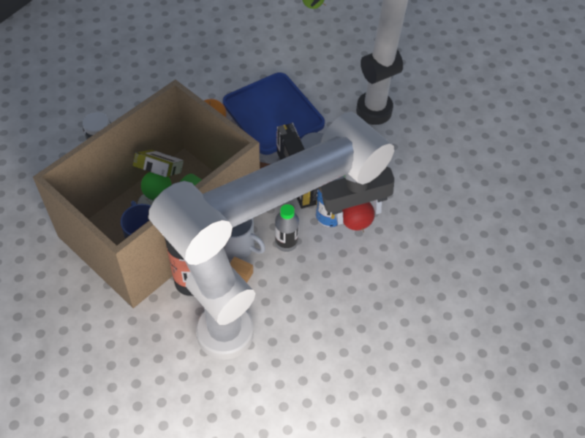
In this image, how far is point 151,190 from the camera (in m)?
1.663

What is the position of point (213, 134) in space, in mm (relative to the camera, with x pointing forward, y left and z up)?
(1699, 176, 187)

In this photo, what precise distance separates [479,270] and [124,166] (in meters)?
0.823

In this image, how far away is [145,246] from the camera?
59.11 inches

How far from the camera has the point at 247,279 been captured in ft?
5.411

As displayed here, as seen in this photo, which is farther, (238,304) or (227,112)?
(227,112)

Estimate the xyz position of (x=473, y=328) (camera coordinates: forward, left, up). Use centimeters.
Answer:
(160.9, -38.0, -23.1)

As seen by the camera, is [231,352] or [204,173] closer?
[231,352]

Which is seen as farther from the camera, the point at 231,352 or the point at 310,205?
the point at 310,205

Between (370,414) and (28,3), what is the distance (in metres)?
1.478

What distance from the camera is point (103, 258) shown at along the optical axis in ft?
5.021

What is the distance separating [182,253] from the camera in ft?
3.811

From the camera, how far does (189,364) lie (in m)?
1.549

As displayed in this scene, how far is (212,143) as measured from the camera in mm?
1730

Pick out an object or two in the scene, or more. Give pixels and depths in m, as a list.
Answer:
- tray (272, 110): 1.937 m
- ball (154, 185): 1.660 m

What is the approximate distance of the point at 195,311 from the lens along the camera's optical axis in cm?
161.7

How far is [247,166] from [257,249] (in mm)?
187

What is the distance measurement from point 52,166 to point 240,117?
0.538 metres
